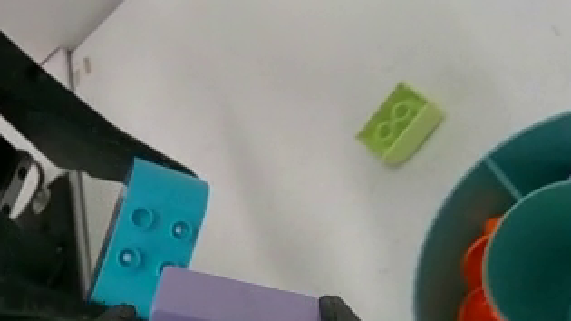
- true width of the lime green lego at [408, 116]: 1.8 inches
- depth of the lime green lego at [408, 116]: 17.7 inches
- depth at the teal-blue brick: 10.8 inches
